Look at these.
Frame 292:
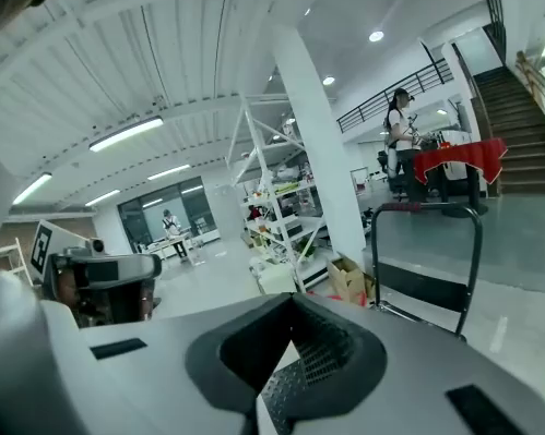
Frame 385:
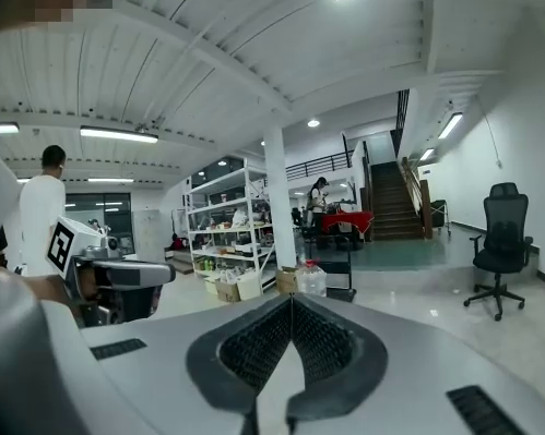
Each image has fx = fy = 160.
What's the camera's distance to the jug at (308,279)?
The camera sees the jug at (308,279) at a depth of 1.42 m.
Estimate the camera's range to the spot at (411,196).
The image puts the spot at (411,196) at a depth of 3.76 m.
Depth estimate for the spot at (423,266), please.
The estimated depth of the spot at (423,266) from the camera is 1.54 m.
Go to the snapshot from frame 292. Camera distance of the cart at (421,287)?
The cart at (421,287) has a depth from the camera of 0.52 m.
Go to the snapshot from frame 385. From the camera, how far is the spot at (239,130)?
The spot at (239,130) lies at roughly 2.96 m from the camera.
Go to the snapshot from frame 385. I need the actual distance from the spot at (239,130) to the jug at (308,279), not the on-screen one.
Taking depth into account, the spot at (239,130) and the jug at (308,279) are 2.89 m apart.
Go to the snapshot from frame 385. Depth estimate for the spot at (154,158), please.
Seen from the camera, the spot at (154,158) lies at a depth of 3.64 m.
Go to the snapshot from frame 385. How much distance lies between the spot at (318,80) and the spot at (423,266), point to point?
Going straight from the spot at (318,80) to the spot at (423,266) covers 2.82 m.
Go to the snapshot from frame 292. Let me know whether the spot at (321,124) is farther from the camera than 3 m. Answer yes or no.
no
